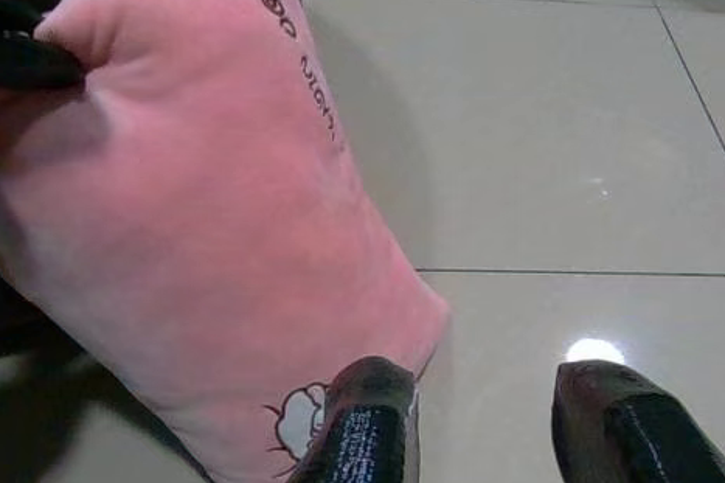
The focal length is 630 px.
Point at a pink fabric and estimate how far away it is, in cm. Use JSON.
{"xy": [177, 207], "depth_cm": 33.2}
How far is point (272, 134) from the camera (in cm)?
35.8
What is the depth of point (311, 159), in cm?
38.6
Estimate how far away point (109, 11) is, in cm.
28.5
